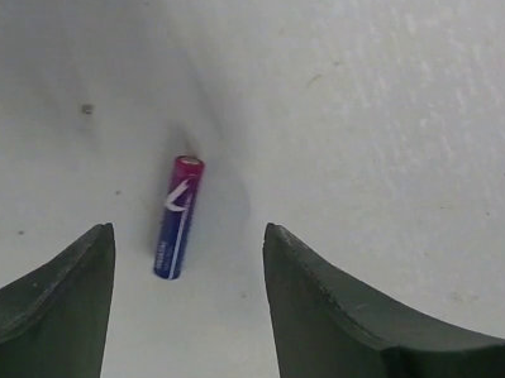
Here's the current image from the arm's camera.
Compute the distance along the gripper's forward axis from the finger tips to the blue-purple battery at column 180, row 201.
Around 0.7 in forward.
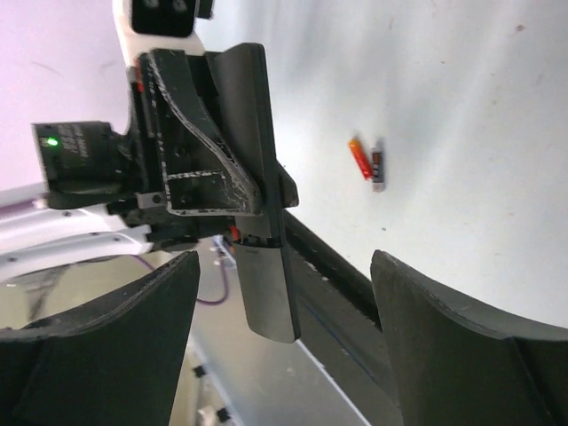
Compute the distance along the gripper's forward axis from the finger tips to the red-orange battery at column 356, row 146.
Around 7.3 in forward.
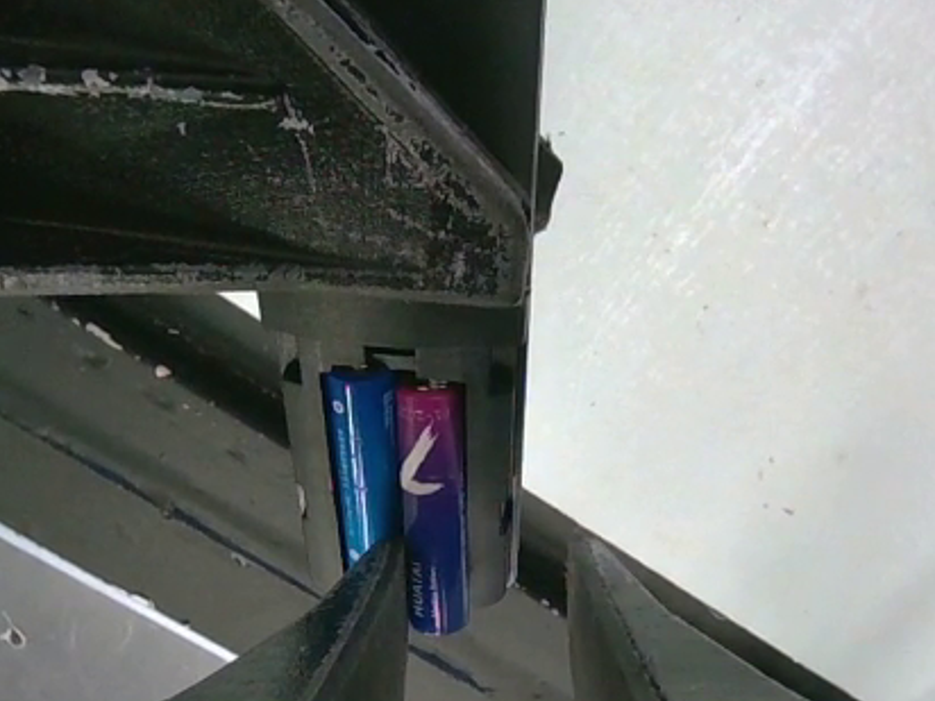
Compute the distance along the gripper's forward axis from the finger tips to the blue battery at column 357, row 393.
Around 0.2 in forward.
